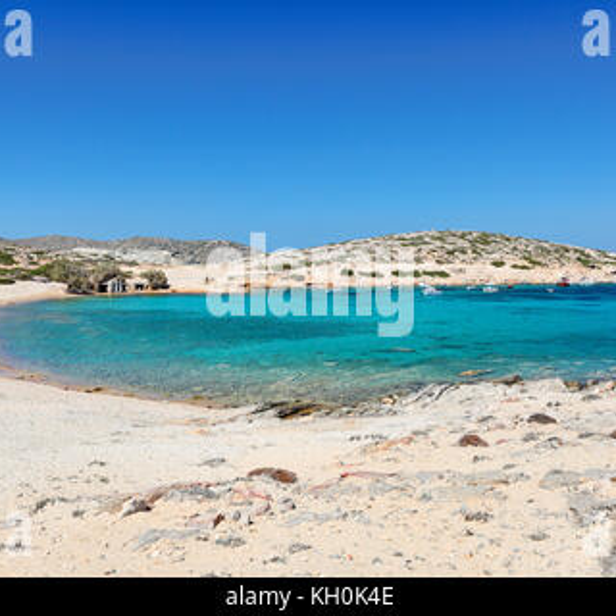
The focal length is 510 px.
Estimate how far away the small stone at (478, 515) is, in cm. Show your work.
Edge pixels: (462, 516), (492, 516)
Real span ≈ 37.5 cm
Span in pixels = 492 − 462 = 30 px
Depth = focal length × real span / span in pixels = 510 × 37.5 / 30 = 637.5 cm
